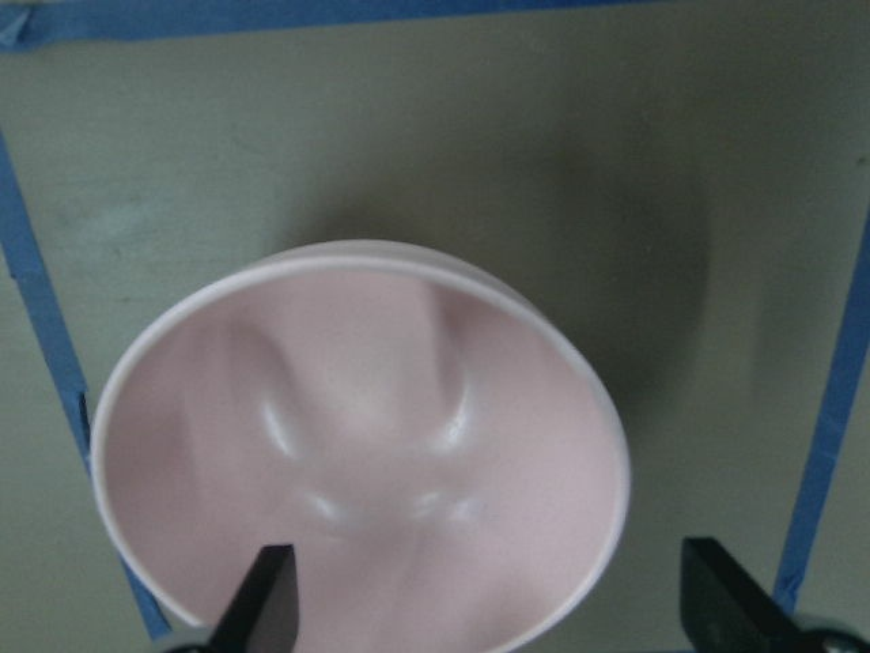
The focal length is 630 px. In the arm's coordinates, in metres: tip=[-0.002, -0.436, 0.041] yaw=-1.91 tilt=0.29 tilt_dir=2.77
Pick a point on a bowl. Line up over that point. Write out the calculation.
Bowl: at (358, 402)
Going straight down, the gripper lands at: (478, 480)
Offset right in the picture: about -0.036 m
Offset up in the picture: about 0.021 m
Picture right, in the arm's axes = (cos(yaw), sin(yaw)) = (cos(-1.91), sin(-1.91)) = (-0.333, -0.943)
Picture up, in the arm's axes = (-sin(yaw), cos(yaw)) = (0.943, -0.333)
Move = offset right * picture right + offset up * picture up = -0.036 * (-0.333, -0.943) + 0.021 * (0.943, -0.333) = (0.032, 0.027) m
Goal = tip + move = (-0.002, -0.436) + (0.032, 0.027) = (0.030, -0.409) m
Length of the move = sqrt(0.032^2 + 0.027^2) = 0.042 m
Lined up before the move (within 0.02 m)? 0.042 >= 0.02, so no
